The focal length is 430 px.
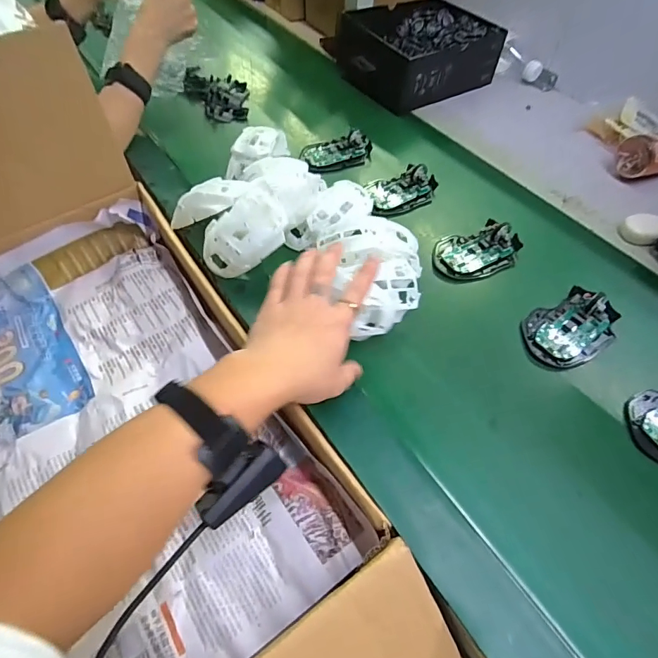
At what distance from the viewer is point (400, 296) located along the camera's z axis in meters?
0.459

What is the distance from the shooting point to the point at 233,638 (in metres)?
0.334

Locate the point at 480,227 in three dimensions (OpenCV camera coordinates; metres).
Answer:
(0.195, -0.131, 0.558)

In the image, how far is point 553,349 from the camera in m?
0.450

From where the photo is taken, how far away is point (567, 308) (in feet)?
1.574

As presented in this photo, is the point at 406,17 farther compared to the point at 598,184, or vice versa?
the point at 406,17

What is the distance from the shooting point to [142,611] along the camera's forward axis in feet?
1.111

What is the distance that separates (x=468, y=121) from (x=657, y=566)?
0.660 m

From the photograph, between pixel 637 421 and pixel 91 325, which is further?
pixel 91 325

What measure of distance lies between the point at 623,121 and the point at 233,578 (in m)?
0.839

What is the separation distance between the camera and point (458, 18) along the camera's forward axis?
31.69 inches

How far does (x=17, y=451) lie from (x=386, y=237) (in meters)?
0.430

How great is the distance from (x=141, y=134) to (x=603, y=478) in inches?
29.03

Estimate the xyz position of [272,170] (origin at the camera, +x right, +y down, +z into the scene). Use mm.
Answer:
(-73, -202, 554)

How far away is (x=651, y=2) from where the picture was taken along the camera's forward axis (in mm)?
712

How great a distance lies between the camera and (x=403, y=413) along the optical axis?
16.44 inches

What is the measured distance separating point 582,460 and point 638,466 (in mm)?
47

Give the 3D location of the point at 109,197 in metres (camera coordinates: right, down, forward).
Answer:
(-0.267, -0.160, 0.527)

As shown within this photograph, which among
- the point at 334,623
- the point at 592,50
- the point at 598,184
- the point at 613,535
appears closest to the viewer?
the point at 334,623

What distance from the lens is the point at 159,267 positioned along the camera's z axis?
555 mm

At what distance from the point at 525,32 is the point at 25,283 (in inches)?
40.28

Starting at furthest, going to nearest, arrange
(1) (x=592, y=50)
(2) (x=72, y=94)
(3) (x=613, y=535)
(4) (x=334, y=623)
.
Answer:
1. (1) (x=592, y=50)
2. (2) (x=72, y=94)
3. (3) (x=613, y=535)
4. (4) (x=334, y=623)

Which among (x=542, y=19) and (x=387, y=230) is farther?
(x=542, y=19)
